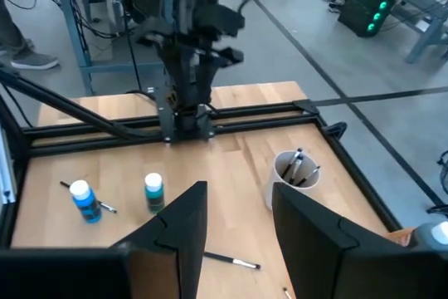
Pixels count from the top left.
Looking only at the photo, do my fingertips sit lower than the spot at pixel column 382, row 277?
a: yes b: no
b

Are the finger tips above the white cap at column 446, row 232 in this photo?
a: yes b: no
a

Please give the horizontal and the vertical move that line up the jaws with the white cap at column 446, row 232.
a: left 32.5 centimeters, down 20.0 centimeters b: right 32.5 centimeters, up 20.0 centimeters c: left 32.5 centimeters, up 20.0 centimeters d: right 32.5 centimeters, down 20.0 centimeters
d

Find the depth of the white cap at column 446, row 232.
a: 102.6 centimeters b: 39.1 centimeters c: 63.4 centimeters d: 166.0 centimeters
b

